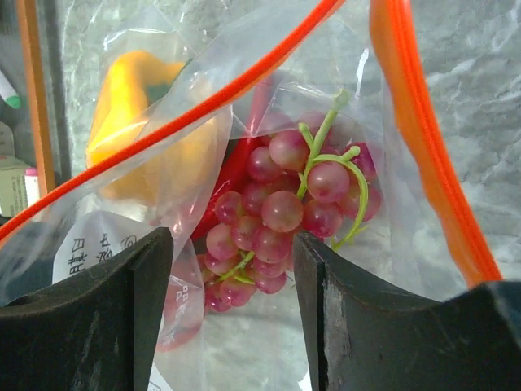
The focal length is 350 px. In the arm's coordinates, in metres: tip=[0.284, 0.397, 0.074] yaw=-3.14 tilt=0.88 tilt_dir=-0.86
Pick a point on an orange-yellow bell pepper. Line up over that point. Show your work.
Orange-yellow bell pepper: at (139, 77)
Where the gripper would land: (263, 224)
Error right in the picture ~ -0.069 m
Error up in the picture ~ 0.069 m
Picture right, in the arm's axes = (cos(yaw), sin(yaw)) = (cos(-3.14), sin(-3.14)) = (-1.000, -0.002)
Picture up, in the arm's axes = (-sin(yaw), cos(yaw)) = (0.002, -1.000)
Move = error right * picture right + error up * picture up = -0.069 * (-1.000, -0.002) + 0.069 * (0.002, -1.000) = (0.069, -0.069) m
Target = tip + move = (0.284, 0.397) + (0.069, -0.069) = (0.353, 0.328) m
Length of the move = sqrt(0.069**2 + (-0.069)**2) = 0.098 m
Lined up already (within 0.02 m)? 0.098 >= 0.02, so no
